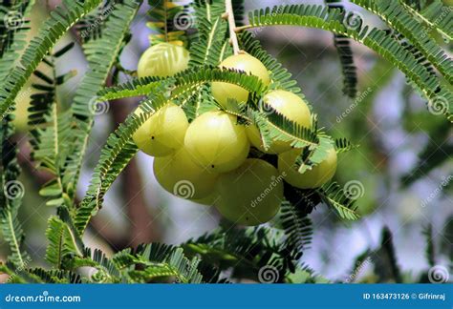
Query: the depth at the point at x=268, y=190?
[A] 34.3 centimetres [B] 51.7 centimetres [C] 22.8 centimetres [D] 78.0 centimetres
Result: B
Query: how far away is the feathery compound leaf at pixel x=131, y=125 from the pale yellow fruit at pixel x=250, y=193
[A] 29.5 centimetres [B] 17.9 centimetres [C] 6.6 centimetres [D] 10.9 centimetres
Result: C
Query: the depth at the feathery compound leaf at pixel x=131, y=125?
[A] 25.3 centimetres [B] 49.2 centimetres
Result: B
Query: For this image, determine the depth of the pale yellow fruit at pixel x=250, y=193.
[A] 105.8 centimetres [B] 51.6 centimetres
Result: B
